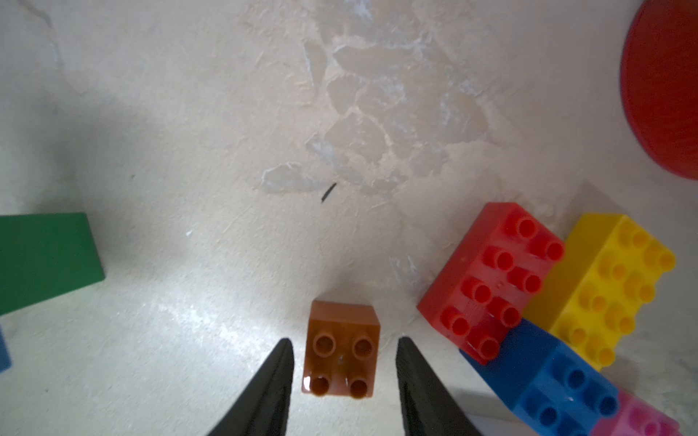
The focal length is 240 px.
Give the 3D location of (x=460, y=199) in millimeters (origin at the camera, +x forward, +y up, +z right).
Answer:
(127, 8, 60)

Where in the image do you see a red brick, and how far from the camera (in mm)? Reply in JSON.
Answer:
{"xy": [491, 280], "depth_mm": 111}

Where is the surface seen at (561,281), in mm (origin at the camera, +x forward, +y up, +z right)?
(121, -30, 107)

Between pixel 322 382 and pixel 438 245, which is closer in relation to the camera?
pixel 322 382

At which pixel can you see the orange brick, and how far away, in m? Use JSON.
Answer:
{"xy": [340, 350], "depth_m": 0.103}

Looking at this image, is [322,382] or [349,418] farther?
[349,418]

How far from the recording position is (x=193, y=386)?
4.84 inches

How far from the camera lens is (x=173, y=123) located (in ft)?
0.382

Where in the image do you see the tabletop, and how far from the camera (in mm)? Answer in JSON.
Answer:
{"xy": [189, 151], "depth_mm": 117}

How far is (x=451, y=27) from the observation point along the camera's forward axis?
0.403 ft

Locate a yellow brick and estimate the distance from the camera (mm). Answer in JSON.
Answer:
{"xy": [612, 287], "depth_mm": 113}

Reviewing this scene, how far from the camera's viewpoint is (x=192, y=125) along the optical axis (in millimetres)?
117

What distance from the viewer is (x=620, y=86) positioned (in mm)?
128

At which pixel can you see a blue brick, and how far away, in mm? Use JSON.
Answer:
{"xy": [547, 373], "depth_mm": 93}

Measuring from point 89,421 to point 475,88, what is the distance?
247mm

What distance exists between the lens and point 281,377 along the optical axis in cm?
8.1

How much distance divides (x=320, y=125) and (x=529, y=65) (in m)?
0.111

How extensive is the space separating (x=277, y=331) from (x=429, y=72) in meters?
0.144

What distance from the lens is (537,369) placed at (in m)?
0.093

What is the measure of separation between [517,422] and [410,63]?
18.8cm

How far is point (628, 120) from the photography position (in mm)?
129
